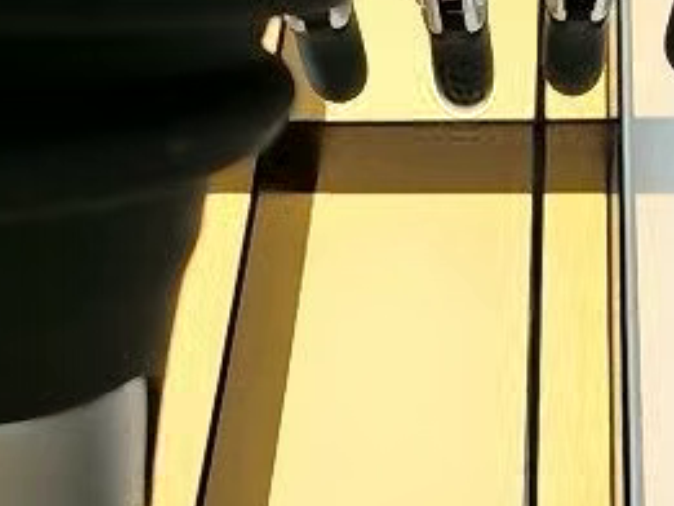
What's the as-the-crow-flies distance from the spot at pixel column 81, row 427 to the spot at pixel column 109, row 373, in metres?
0.005
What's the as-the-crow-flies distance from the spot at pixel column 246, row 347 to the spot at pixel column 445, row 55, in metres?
0.522
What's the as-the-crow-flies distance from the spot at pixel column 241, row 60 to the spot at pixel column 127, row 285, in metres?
0.019
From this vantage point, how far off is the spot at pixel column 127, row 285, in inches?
2.6
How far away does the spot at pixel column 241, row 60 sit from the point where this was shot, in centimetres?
6.6
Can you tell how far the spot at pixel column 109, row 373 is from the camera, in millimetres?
70
